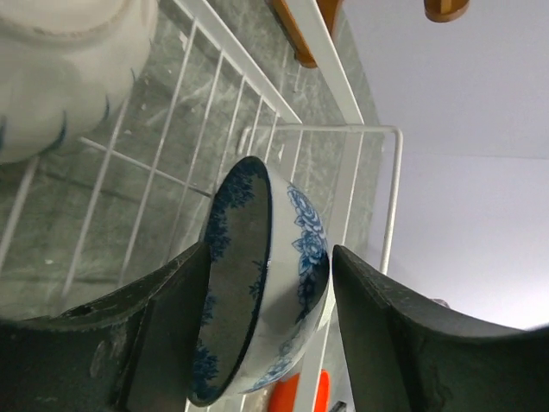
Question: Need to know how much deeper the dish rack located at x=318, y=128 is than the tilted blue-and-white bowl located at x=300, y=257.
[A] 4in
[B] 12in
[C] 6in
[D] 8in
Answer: [C] 6in

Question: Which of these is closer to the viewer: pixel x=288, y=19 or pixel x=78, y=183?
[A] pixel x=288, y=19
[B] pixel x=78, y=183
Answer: [B] pixel x=78, y=183

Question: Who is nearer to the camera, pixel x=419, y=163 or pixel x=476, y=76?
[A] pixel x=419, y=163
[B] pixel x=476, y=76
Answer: [B] pixel x=476, y=76

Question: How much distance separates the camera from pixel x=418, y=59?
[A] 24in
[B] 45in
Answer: [A] 24in

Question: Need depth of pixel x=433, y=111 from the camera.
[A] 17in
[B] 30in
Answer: [B] 30in

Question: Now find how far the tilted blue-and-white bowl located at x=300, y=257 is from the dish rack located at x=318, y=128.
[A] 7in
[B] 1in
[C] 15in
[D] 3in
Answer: [A] 7in

